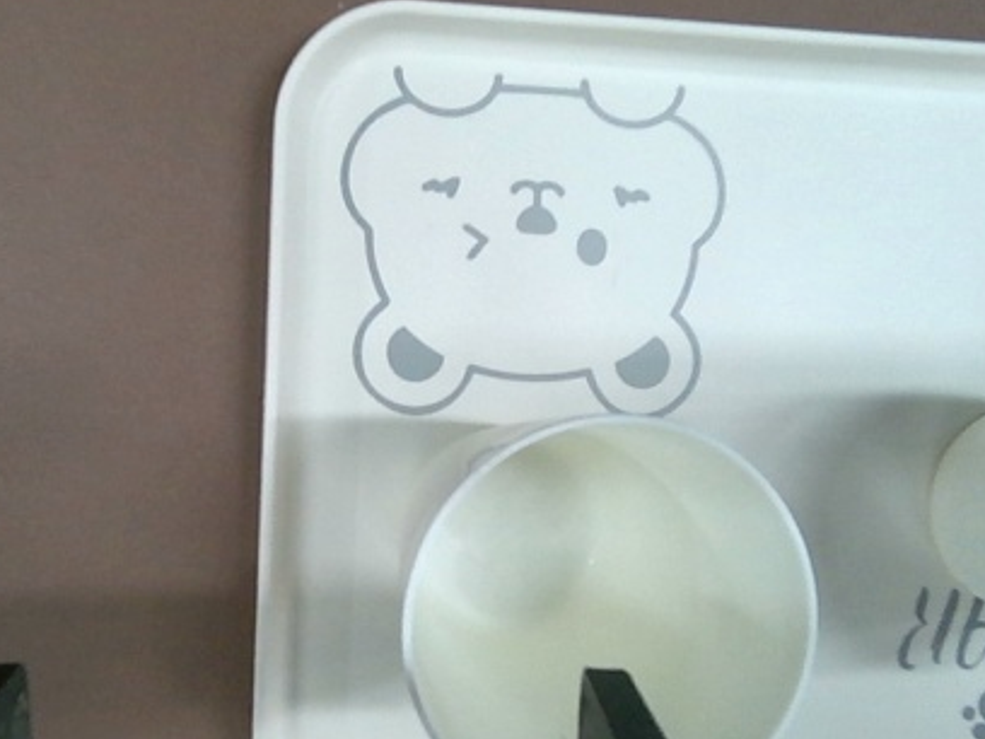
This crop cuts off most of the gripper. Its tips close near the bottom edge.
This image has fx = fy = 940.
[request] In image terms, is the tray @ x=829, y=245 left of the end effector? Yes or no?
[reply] no
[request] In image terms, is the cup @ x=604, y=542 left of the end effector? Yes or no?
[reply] no
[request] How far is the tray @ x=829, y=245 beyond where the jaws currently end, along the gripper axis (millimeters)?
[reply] approximately 99 millimeters
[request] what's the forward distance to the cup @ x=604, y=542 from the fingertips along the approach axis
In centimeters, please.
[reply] approximately 8.3 centimeters
